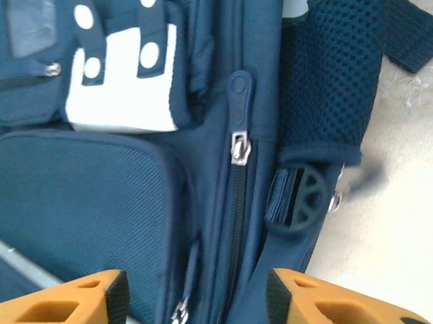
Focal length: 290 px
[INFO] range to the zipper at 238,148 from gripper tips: 7 cm
